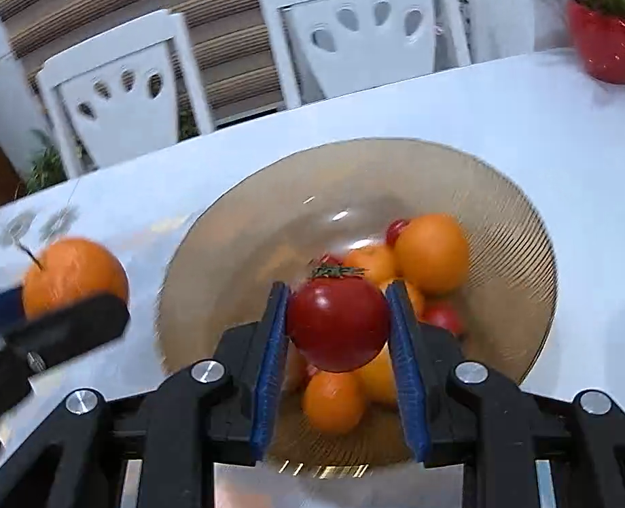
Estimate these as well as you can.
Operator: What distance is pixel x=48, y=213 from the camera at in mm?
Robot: Roughly 572 mm.
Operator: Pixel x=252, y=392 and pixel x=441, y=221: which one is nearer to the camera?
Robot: Pixel x=252, y=392.
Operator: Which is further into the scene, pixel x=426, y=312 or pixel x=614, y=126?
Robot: Pixel x=614, y=126.
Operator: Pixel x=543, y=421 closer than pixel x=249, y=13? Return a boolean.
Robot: True
